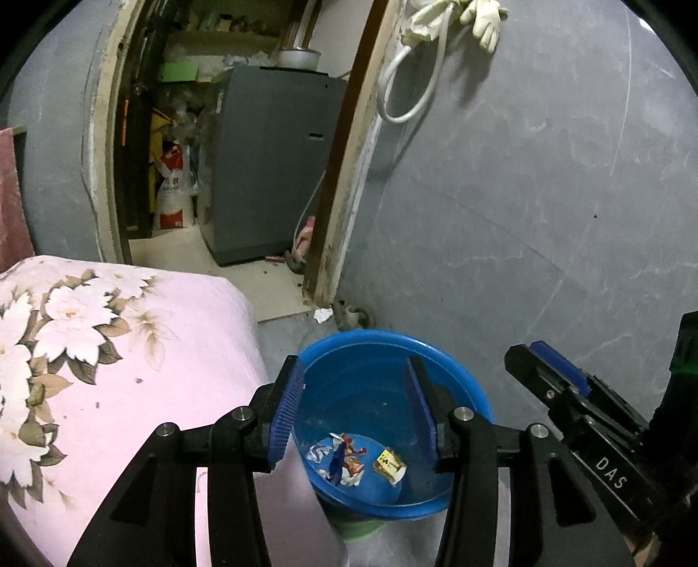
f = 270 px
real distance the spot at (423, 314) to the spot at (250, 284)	70.9 cm.
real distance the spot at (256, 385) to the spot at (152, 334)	10.7 cm.
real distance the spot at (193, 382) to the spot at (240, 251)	104.9 cm.
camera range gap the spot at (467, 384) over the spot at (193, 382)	16.4 cm.
